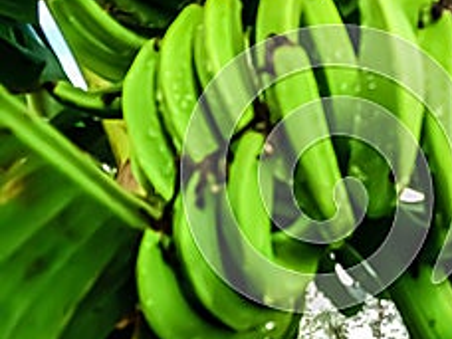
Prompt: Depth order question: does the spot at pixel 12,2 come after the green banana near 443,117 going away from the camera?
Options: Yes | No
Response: Yes

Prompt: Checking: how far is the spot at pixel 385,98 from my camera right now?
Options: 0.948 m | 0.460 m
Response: 0.948 m

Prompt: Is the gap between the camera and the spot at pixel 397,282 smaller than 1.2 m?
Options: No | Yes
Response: Yes

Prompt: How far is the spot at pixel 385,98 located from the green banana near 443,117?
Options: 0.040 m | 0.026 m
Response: 0.040 m

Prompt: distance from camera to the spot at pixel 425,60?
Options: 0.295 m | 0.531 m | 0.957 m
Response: 0.957 m

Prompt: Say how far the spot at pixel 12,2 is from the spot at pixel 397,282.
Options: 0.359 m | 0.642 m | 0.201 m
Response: 0.642 m

